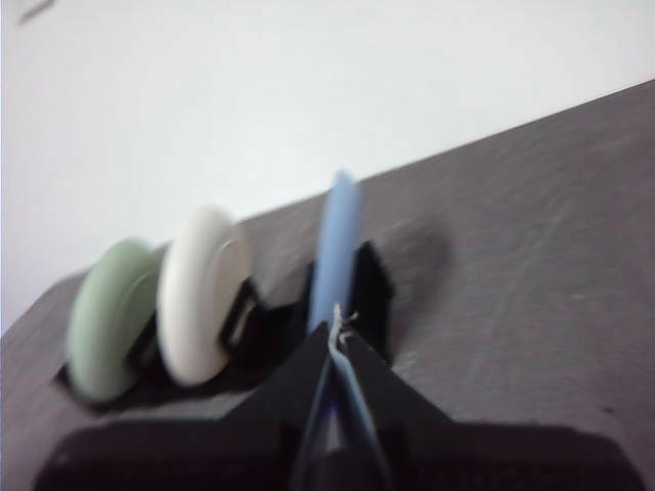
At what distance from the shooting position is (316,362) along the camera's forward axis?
0.102 metres

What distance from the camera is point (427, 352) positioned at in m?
0.450

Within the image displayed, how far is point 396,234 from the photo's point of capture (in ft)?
2.087

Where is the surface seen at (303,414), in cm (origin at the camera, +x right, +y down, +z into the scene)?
(-0.6, 3.0, 8.1)

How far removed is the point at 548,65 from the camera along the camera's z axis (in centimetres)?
69.0

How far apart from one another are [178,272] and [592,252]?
403 millimetres

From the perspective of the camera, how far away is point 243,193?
896 mm

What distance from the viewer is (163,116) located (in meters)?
0.824

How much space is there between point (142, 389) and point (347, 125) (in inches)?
20.08

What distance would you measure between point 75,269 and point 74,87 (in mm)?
442

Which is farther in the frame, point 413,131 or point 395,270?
point 413,131

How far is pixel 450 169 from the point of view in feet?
2.365

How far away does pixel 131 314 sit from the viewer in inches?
20.76

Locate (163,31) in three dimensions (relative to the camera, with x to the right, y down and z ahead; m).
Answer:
(-0.276, -0.341, 0.743)

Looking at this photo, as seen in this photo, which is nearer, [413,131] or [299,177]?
[413,131]

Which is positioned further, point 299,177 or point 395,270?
point 299,177

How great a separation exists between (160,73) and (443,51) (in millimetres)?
466
